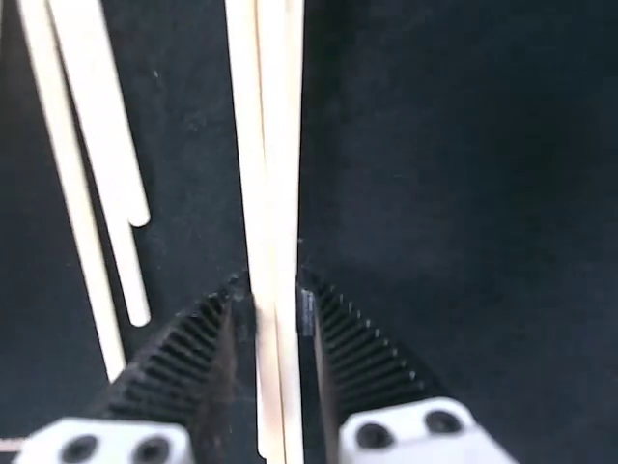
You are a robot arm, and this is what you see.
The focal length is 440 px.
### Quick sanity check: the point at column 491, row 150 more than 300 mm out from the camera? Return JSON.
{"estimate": false}

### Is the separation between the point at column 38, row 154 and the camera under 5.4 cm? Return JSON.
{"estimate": false}

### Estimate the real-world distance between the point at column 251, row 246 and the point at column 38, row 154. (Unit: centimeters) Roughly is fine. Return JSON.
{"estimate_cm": 6}

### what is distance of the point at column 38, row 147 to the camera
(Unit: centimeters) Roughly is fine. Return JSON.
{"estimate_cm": 12}

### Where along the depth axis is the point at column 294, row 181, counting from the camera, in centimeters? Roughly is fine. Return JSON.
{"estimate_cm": 11}

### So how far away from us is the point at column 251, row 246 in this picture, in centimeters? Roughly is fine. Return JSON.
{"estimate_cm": 12}

